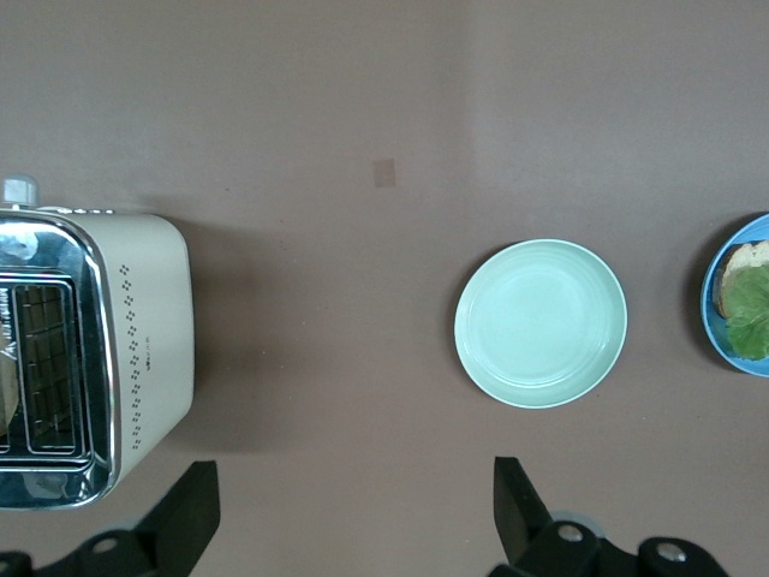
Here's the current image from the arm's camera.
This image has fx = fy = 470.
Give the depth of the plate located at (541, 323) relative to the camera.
543 mm
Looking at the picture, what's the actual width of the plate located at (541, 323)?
196 mm
